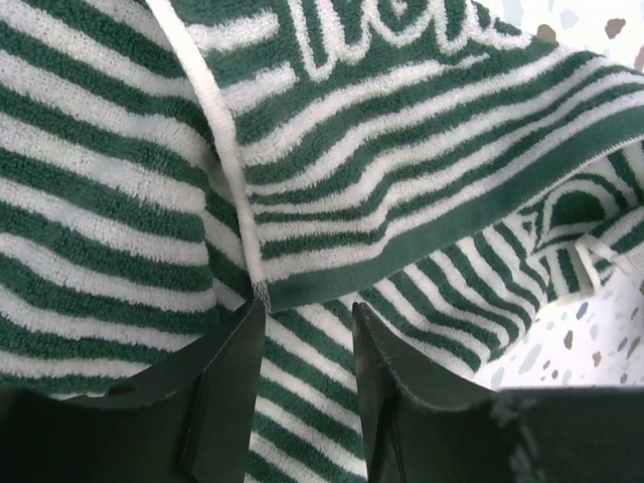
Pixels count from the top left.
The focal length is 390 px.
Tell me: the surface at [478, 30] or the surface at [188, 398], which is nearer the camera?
surface at [188, 398]
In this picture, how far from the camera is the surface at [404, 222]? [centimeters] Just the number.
19
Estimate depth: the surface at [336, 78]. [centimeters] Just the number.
14
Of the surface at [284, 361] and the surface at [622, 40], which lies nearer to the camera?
surface at [284, 361]
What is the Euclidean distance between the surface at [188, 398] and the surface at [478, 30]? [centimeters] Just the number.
18
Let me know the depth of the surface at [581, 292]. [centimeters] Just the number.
27
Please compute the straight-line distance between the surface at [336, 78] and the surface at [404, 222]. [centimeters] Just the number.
7
